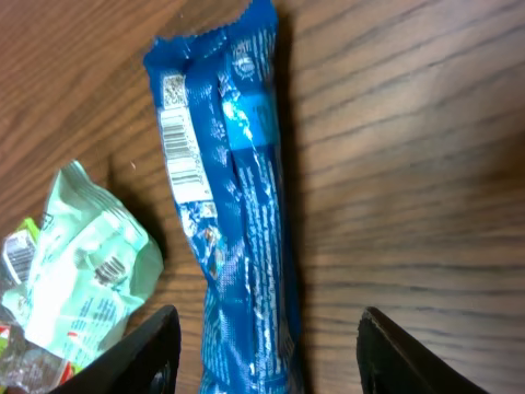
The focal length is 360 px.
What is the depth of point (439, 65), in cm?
11.5
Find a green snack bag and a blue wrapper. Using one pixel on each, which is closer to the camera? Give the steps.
Green snack bag: at (98, 262), depth ≈ 17.7 cm
Blue wrapper: at (210, 67), depth ≈ 11.9 cm
Compare the depths: 11.9 < 17.7
Closer to the camera: blue wrapper
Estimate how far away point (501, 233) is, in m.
0.118
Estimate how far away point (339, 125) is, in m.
0.135
